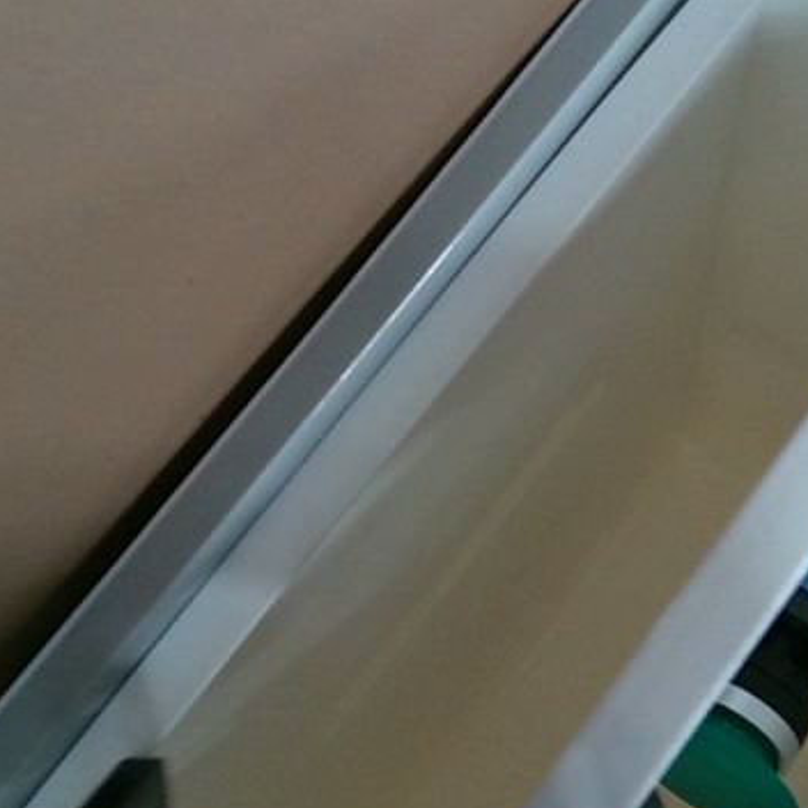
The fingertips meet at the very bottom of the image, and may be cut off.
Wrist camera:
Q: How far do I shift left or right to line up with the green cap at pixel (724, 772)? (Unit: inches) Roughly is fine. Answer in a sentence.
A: The sideways correction needed to align the end effector with the green cap at pixel (724, 772) is 3 in right.
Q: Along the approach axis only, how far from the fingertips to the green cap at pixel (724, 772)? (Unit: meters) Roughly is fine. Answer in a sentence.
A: Projected onto the approach axis, the distance from the fingertips to the green cap at pixel (724, 772) comes to 0.02 m.
